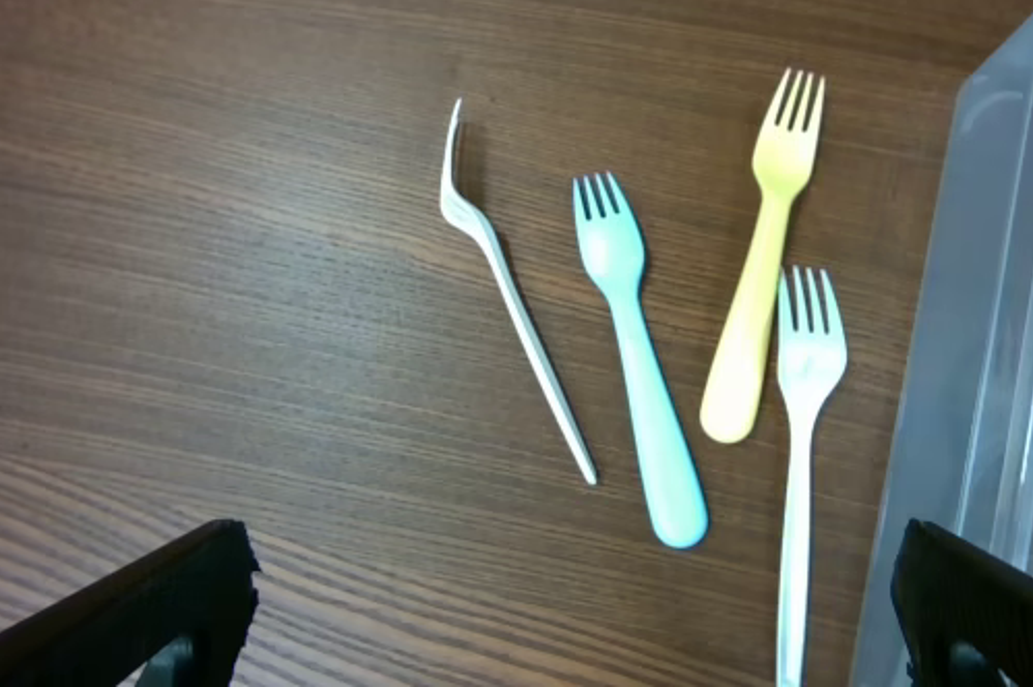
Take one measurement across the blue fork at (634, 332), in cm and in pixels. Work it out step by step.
Physical size ≈ 15.5 cm
Endpoints: (594, 179), (690, 545)
Size in the image = sqrt((690 - 594)^2 + (545 - 179)^2) = 378 px
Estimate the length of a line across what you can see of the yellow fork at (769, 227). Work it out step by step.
Physical size ≈ 16.6 cm
Endpoints: (724, 442), (802, 71)
Size in the image = sqrt((802 - 724)^2 + (442 - 71)^2) = 379 px
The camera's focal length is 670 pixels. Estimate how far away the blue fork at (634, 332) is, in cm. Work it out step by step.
Distance = focal length * physical size / size in the image = 670 * 15.5 / 378 = 27.5 cm
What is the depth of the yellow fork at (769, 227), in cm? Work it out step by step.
Distance = focal length * physical size / size in the image = 670 * 16.6 / 379 = 29.3 cm
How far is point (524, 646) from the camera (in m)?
0.260
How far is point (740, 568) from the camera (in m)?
0.264
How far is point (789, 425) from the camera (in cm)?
27.2
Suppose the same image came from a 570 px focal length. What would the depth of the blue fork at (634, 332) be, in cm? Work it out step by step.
Distance = focal length * physical size / size in the image = 570 * 15.5 / 378 = 23.4 cm
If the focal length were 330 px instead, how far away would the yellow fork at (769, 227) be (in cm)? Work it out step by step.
Distance = focal length * physical size / size in the image = 330 * 16.6 / 379 = 14.5 cm
